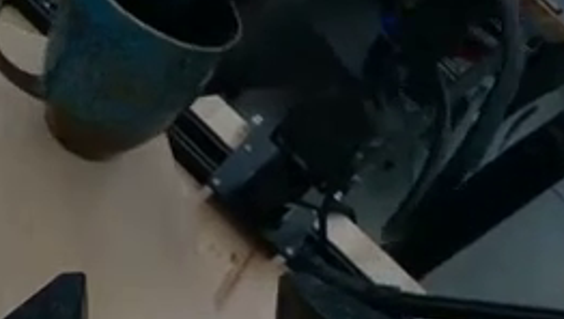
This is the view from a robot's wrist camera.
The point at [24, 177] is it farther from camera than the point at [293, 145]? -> No
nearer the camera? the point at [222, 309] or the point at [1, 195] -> The point at [1, 195]
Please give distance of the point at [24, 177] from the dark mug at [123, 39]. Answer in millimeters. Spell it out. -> One hundred three millimetres
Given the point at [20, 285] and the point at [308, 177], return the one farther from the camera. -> The point at [308, 177]
